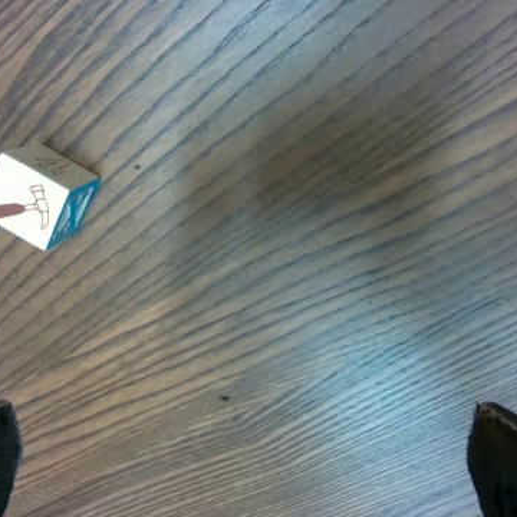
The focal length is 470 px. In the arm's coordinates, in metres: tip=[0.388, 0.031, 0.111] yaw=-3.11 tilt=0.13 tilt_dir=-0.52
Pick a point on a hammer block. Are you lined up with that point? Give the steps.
Hammer block: pixel (42, 188)
Spot straight below the gripper: (273, 242)
Error right in the image ≈ -0.088 m
Error up in the image ≈ 0.028 m
Image right, in the arm's axes = (cos(yaw), sin(yaw)) = (cos(-3.11), sin(-3.11)) = (-1.000, -0.032)
Image up, in the arm's axes = (-sin(yaw), cos(yaw)) = (0.032, -1.000)
Move = error right * image right + error up * image up = -0.088 * (-1.000, -0.032) + 0.028 * (0.032, -1.000) = (0.089, -0.025) m
Target = tip + move = (0.388, 0.031) + (0.089, -0.025) = (0.477, 0.006) m
Length of the move = sqrt(0.089^2 + (-0.025)^2) = 0.092 m
Lined up (within 0.02 m)? 0.092 >= 0.02, so no
